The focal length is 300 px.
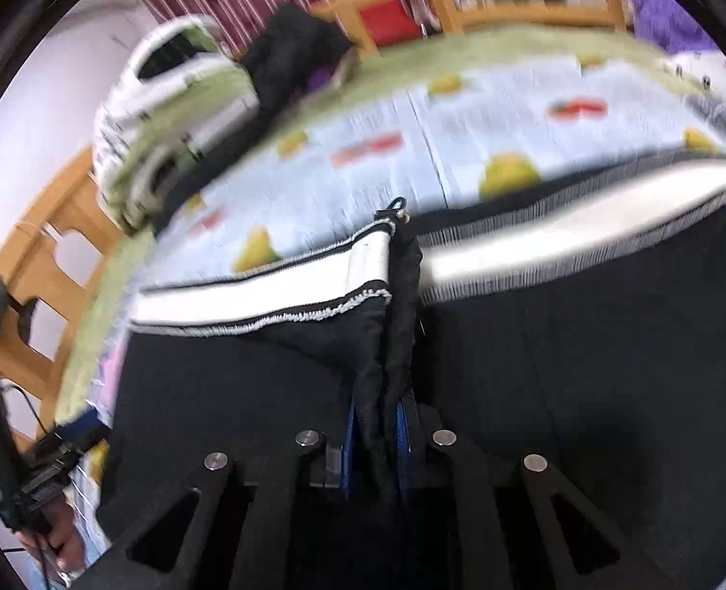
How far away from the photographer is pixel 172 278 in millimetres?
342

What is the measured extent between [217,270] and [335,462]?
27.3 centimetres

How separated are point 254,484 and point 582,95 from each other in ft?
1.416

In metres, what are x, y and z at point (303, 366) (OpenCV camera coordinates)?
(-0.033, 0.039, 0.159)

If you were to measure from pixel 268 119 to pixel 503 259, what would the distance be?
0.575 metres

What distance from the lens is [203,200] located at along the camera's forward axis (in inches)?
19.09

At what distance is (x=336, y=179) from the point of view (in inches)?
11.15

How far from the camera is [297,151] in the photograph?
0.386 m

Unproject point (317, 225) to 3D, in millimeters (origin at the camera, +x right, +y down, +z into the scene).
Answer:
(-40, -60, 252)

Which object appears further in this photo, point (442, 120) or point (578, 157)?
point (442, 120)

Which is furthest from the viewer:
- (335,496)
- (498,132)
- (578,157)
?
(498,132)

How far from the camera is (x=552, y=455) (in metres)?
0.085

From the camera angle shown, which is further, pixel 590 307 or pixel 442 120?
pixel 442 120

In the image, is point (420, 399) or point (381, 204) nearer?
point (420, 399)

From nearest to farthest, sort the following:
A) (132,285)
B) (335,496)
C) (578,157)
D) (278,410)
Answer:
1. (335,496)
2. (278,410)
3. (578,157)
4. (132,285)

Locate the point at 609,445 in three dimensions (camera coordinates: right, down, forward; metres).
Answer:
(0.096, 0.058, 0.074)

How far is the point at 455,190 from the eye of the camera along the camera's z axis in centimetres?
20.7

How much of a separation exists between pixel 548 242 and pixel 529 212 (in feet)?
0.078

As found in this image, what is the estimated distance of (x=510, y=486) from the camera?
58 mm

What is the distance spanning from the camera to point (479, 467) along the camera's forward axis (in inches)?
2.51

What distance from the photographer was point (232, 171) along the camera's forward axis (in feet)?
1.666

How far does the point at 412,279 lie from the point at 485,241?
5.6 cm

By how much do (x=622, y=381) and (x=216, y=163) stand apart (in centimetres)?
67.0
